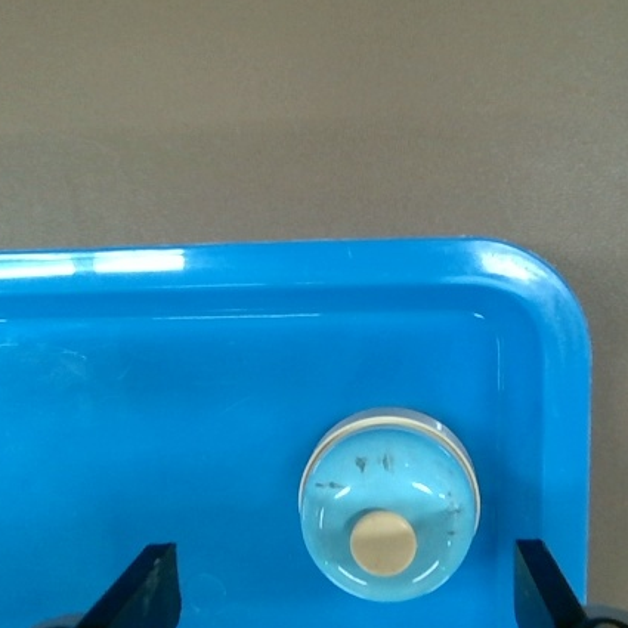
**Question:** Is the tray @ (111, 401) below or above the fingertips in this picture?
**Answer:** Above

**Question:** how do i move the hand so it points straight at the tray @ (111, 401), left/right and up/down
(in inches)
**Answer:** Left 3.6 inches / up 1.2 inches

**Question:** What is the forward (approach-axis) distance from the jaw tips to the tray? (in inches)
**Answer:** 2.3 inches

